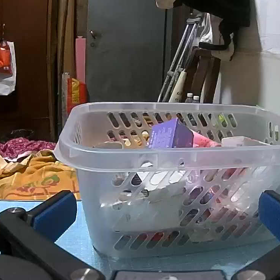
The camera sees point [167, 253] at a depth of 28 centimeters.
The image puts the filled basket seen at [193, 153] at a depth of 22 centimeters.
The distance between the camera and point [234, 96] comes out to 143 centimeters.
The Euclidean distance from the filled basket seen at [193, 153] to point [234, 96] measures 132 centimeters.
